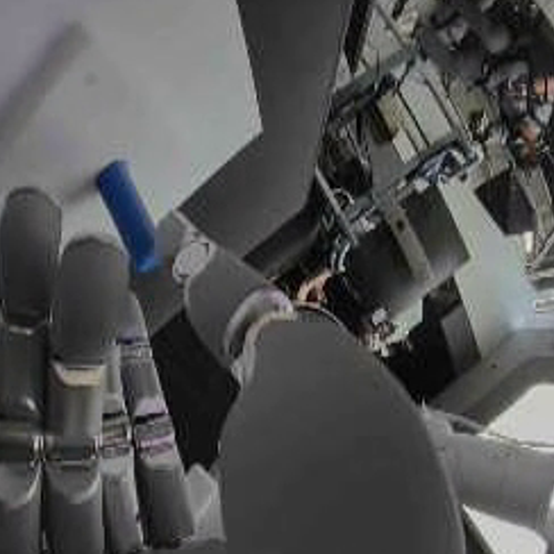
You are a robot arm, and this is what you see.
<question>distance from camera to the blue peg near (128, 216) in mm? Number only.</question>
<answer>122</answer>
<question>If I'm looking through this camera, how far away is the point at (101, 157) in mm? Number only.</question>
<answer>121</answer>
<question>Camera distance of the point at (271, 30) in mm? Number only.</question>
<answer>147</answer>
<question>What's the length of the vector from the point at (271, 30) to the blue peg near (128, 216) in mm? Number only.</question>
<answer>106</answer>
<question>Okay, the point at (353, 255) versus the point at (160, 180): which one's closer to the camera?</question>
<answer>point at (160, 180)</answer>
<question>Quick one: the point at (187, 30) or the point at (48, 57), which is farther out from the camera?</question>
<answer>point at (187, 30)</answer>
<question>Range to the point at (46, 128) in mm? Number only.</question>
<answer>85</answer>
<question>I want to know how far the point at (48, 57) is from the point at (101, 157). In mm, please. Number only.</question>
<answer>55</answer>
